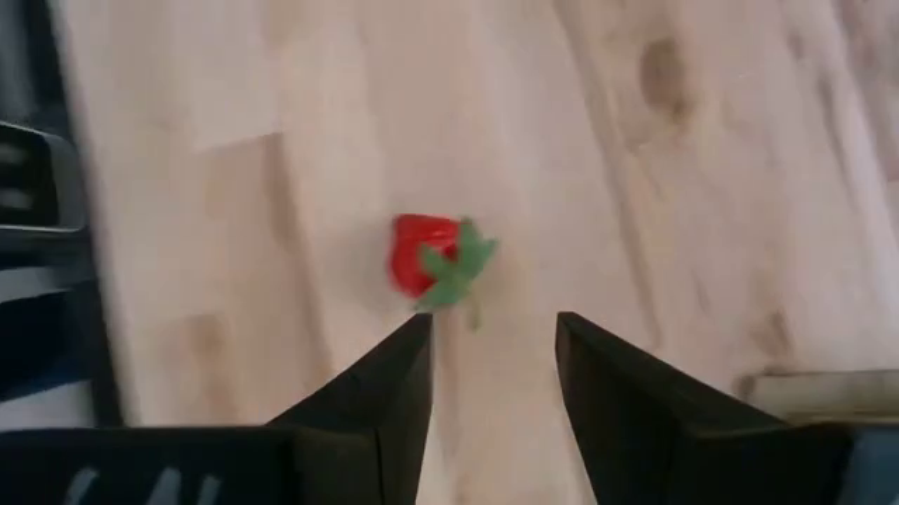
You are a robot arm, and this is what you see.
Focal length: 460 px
1. How far back from the lens is the strawberry at x=427, y=258? Use inches.
5.9 inches.
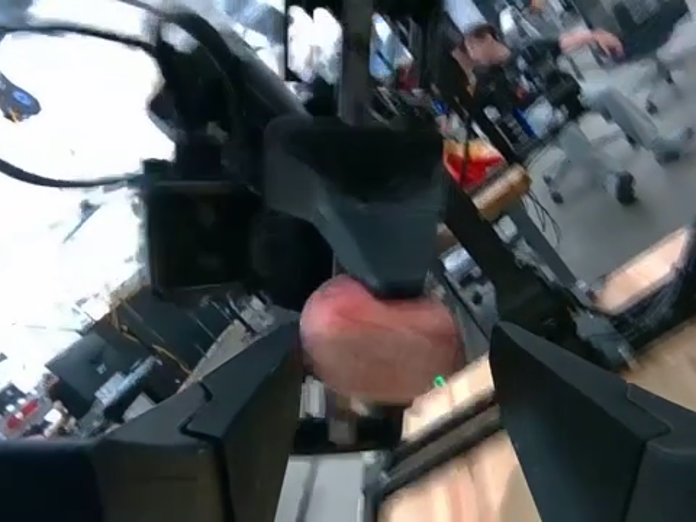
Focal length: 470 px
2. How far back from the lens is the fruit at x=374, y=341? Use inches.
4.2 inches.
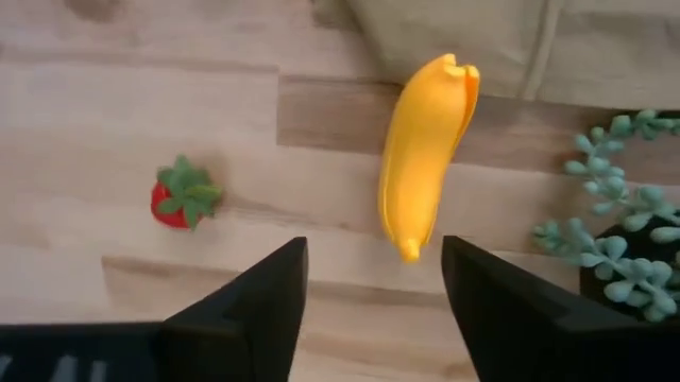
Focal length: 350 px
3. How far back from the lens is the banana at x=427, y=146? Use inches.
6.2 inches.
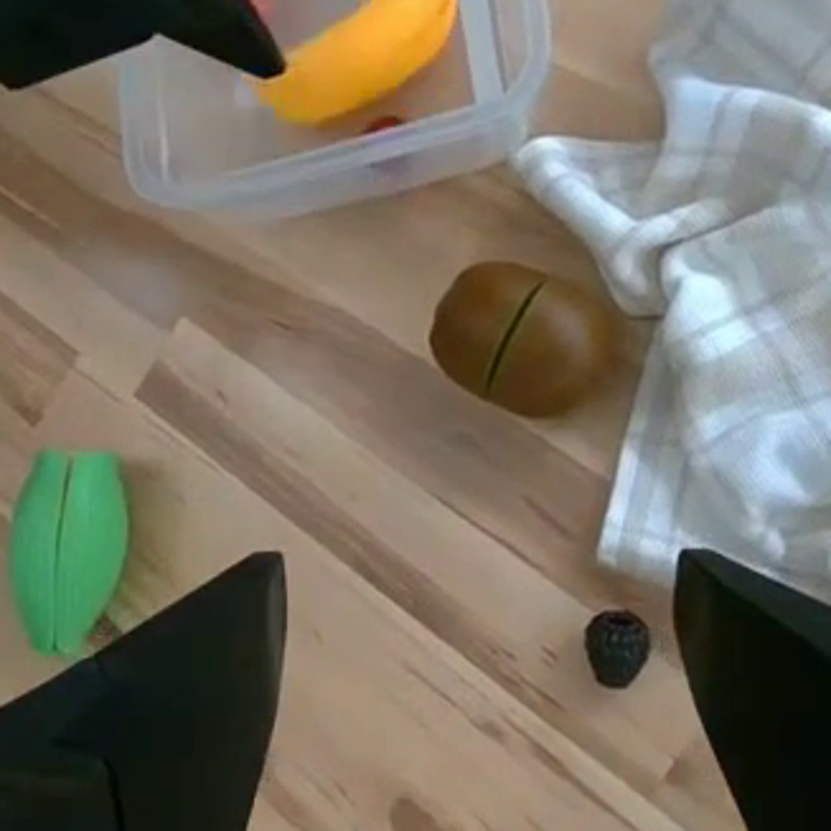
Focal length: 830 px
4. How far back from the lens is the kiwi at x=522, y=339? Use inches.
11.3 inches.
